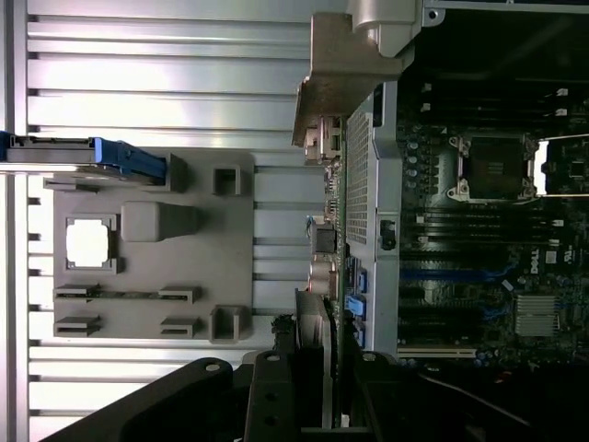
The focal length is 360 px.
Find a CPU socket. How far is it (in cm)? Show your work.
Pixel: (495, 163)
Edges: (457, 168), (533, 168)
Apparent size = 533 - 457 = 76 px
Real size ≈ 8.1 cm
Distance = focal length · real size / apparent size = 360 · 8.1 / 76 = 38.4 cm
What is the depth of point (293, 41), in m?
0.40
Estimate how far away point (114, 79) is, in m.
0.40
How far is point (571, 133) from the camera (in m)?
0.39
